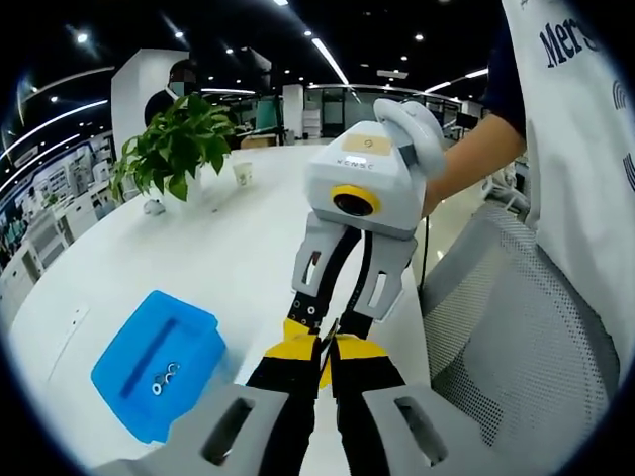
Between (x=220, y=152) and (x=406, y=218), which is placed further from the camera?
(x=220, y=152)

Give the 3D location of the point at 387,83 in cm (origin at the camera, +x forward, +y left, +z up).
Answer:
(476.1, -199.3, 449.9)

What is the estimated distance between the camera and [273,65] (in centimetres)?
143.6

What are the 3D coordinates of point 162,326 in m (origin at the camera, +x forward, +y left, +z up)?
(0.222, 0.219, -0.123)

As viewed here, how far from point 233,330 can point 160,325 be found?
114 millimetres

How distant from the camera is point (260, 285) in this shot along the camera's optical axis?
1.019 ft

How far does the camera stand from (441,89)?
4185 millimetres

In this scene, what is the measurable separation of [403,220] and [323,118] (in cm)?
658.8

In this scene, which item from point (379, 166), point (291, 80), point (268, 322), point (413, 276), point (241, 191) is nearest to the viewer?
point (379, 166)

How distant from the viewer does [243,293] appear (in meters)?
0.296

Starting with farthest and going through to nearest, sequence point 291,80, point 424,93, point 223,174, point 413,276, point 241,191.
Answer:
1. point 291,80
2. point 424,93
3. point 223,174
4. point 241,191
5. point 413,276

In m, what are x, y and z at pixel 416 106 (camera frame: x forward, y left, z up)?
(0.099, -0.058, 0.078)

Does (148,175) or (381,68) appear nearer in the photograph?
(148,175)

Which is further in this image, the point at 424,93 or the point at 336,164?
the point at 424,93

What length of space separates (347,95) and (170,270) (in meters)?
6.512

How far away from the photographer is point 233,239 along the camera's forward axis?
426mm

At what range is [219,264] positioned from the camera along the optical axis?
0.354 meters

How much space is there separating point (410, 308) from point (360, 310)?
0.532 feet

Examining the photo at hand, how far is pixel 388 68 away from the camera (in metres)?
3.948

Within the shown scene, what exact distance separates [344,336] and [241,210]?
0.503 m

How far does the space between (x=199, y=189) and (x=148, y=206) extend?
0.717 feet

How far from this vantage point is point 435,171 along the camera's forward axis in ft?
0.347

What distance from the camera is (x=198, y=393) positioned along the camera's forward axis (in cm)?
15.6
